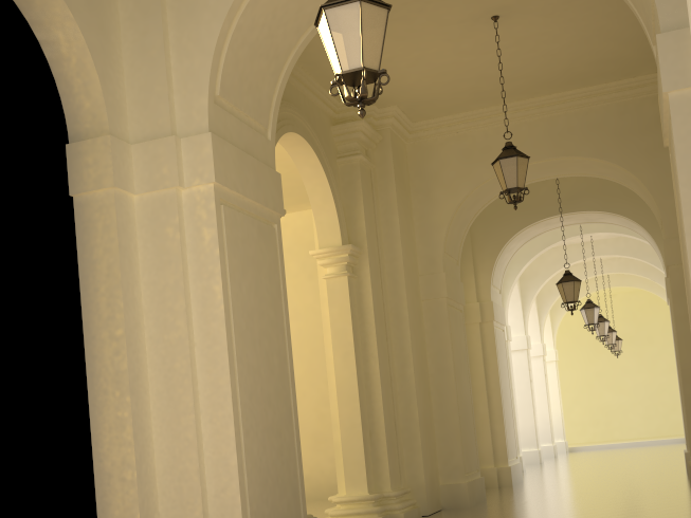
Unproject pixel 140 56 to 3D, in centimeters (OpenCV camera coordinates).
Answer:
(-175, -170, 816)

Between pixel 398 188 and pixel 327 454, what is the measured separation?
7.77 metres

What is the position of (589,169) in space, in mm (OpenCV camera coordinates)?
(4184, -1504, 16181)

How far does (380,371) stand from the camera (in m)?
14.2

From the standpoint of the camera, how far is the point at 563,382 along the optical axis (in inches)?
1606

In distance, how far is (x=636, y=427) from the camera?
39.5 m

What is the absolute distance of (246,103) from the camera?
8.68 metres

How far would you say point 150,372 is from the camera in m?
7.69

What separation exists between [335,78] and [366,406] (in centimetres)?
902

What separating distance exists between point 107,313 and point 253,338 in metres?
1.29

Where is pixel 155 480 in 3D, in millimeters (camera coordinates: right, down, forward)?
(-1577, 1827, 7500)

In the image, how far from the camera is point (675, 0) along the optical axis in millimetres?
6834

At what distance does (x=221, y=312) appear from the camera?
766 centimetres

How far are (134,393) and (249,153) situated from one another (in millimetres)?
2528

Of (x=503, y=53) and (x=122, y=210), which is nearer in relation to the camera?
(x=122, y=210)

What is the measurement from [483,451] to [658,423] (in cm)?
2250

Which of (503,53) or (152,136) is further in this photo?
(503,53)

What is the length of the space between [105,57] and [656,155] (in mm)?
9889

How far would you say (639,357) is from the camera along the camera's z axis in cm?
3989

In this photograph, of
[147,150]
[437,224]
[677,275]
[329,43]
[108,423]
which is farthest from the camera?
[437,224]

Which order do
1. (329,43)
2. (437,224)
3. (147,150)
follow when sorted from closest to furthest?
(329,43) → (147,150) → (437,224)

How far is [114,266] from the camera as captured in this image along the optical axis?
24.9 ft
